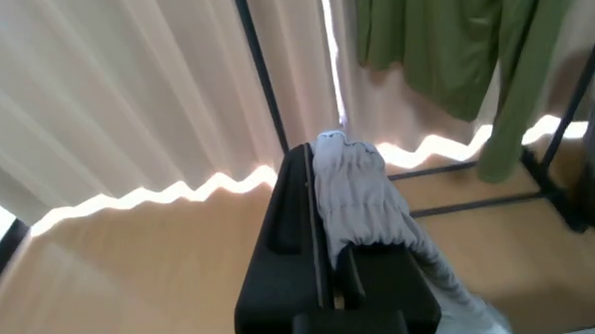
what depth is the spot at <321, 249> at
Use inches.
3.6 inches
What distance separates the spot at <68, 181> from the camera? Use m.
1.266 meters
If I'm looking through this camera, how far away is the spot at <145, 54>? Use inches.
36.6 inches
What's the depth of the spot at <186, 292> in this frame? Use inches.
42.1 inches
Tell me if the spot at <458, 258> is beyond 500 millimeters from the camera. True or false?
true
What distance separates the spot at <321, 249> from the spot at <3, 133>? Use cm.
139.0 centimeters
